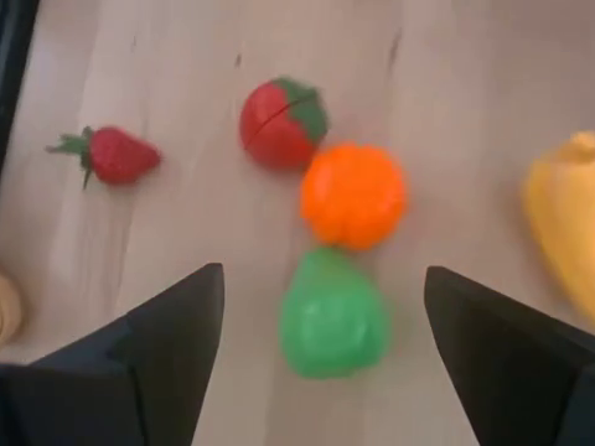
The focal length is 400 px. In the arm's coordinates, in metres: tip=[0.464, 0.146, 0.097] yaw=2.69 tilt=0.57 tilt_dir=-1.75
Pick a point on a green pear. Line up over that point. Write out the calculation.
Green pear: at (331, 315)
Spot straight below the gripper: (342, 294)
Gap right in the image ≈ -0.005 m
Gap up in the image ≈ -0.008 m
Image right, in the arm's axes = (cos(yaw), sin(yaw)) = (cos(2.69), sin(2.69)) = (-0.900, 0.436)
Image up, in the arm's axes = (-sin(yaw), cos(yaw)) = (-0.436, -0.900)
Move = gap right · image right + gap up · image up = -0.005 · (-0.900, 0.436) + (-0.008) · (-0.436, -0.900) = (0.008, 0.005) m
New position = tip + move = (0.464, 0.146) + (0.008, 0.005) = (0.472, 0.151) m
Length of the move = √(0.008² + 0.005²) = 0.009 m
Already lined up (within 0.02 m)? 0.009 < 0.02, so yes
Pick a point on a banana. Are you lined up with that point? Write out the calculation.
Banana: at (593, 258)
Spot straight below the gripper: (342, 294)
Gap right in the image ≈ 0.106 m
Gap up in the image ≈ 0.016 m
Image right, in the arm's axes = (cos(yaw), sin(yaw)) = (cos(2.69), sin(2.69)) = (-0.900, 0.436)
Image up, in the arm's axes = (-sin(yaw), cos(yaw)) = (-0.436, -0.900)
Move = gap right · image right + gap up · image up = 0.106 · (-0.900, 0.436) + 0.016 · (-0.436, -0.900) = (-0.102, 0.032) m
New position = tip + move = (0.464, 0.146) + (-0.102, 0.032) = (0.362, 0.178) m
Length of the move = √((-0.102)² + 0.032²) = 0.107 m
Lined up (within 0.02 m)? 0.107 ≥ 0.02, so no
